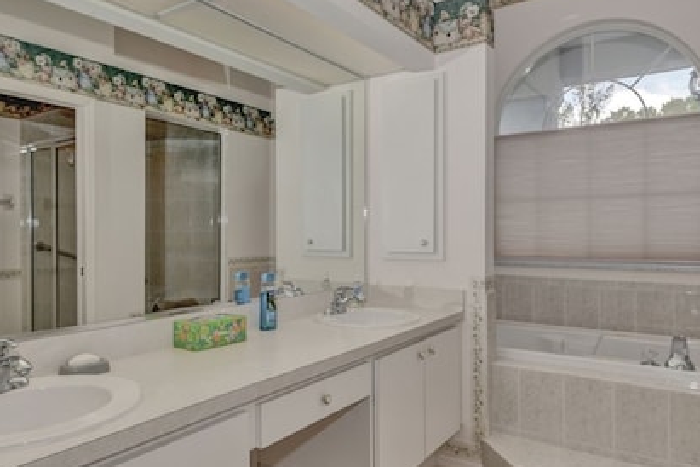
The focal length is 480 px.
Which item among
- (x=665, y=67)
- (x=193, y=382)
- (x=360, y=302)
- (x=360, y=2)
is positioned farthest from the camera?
(x=665, y=67)

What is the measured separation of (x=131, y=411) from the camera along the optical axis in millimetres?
1008

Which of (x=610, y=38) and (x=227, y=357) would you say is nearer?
(x=227, y=357)

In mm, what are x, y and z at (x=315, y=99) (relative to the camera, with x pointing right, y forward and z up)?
(-179, 2437, 671)

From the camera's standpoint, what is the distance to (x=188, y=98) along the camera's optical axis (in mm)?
1755

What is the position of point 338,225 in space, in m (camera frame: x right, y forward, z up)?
(-0.07, 2.56, 0.04)

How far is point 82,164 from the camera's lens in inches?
55.6

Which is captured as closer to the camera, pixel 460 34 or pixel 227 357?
pixel 227 357

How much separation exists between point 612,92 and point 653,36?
15.4 inches

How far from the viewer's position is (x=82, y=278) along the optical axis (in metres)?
1.41

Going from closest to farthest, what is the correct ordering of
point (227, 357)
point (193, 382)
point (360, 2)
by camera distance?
point (193, 382) < point (227, 357) < point (360, 2)

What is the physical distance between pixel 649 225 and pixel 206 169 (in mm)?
2813

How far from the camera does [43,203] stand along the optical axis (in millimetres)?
1310

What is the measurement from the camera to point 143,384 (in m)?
1.21

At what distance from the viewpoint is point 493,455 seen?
94.1 inches

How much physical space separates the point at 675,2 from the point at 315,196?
8.47 feet

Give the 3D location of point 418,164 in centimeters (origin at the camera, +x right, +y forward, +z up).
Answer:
(36, 262, 37)

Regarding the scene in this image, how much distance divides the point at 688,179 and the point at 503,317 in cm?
144

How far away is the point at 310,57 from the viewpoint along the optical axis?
89.6 inches

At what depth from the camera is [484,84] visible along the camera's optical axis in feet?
8.20

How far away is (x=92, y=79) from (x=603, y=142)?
3105mm

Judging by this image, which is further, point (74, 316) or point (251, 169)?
point (251, 169)

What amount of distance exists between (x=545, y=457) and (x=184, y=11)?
2.44m
